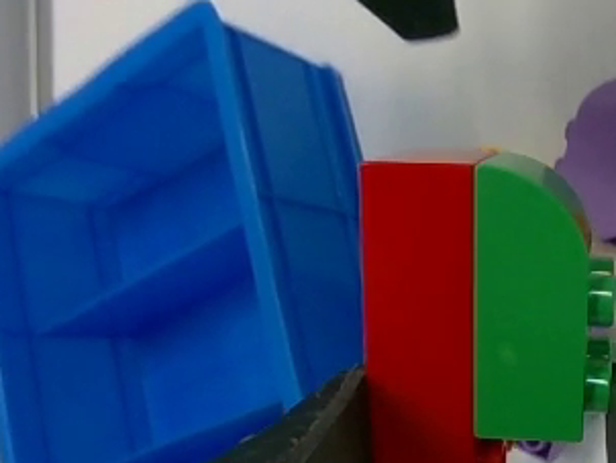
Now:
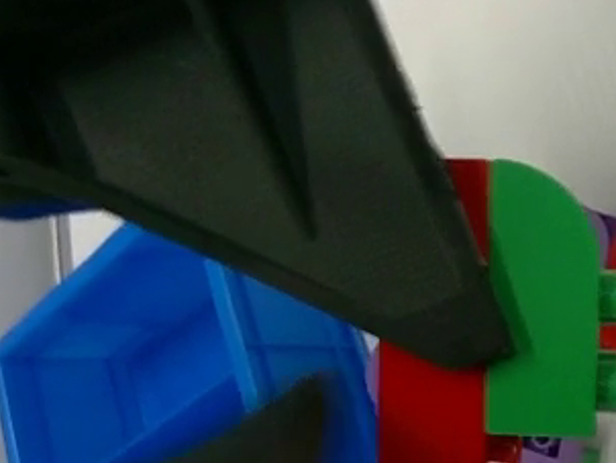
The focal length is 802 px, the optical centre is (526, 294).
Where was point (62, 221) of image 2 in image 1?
[44, 47]
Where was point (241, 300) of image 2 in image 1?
[255, 145]
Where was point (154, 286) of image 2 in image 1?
[150, 127]
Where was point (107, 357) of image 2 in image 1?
[89, 202]
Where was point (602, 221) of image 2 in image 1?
out of view
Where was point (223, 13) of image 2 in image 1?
moved
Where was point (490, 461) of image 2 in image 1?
moved
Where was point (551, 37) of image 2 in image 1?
out of view
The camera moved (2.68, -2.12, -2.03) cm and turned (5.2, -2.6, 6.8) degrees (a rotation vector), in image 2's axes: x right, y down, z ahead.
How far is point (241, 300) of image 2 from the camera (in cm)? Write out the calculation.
In image 1: (255, 145)
Lens distortion: small
With the camera's turn undone = (255, 145) rotated by (-5.2, 2.6, -6.8) degrees = (287, 251)
Parallax in y = 251 - 300 = -49 px
Pixels from centre = 251 - 294 = -43 px
Depth = (focal length * move down - pixels from centre * move ahead) / parallax = (802 * (-2.12) - (-43) * (-2.03)) / (-49) = (-1700.24 - 87.29) / (-49) = -1787.53 / (-49) = 36.5 cm
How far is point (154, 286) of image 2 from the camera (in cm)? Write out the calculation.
In image 1: (150, 127)
Lens distortion: small
With the camera's turn undone = (150, 127) rotated by (-5.2, 2.6, -6.8) degrees = (185, 246)
Parallax in y = 246 - 286 = -40 px
Pixels from centre = 246 - 294 = -48 px
Depth = (focal length * move down - pixels from centre * move ahead) / parallax = (802 * (-2.12) - (-48) * (-2.03)) / (-40) = (-1700.24 - 97.44) / (-40) = -1797.68 / (-40) = 44.9 cm
